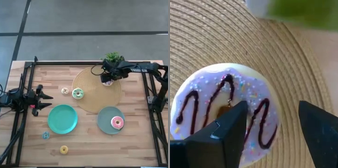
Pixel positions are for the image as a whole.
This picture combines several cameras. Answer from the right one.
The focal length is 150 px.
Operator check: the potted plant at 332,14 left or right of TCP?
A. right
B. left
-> A.
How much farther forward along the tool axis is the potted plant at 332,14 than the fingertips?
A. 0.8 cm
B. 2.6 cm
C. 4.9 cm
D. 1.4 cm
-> C.
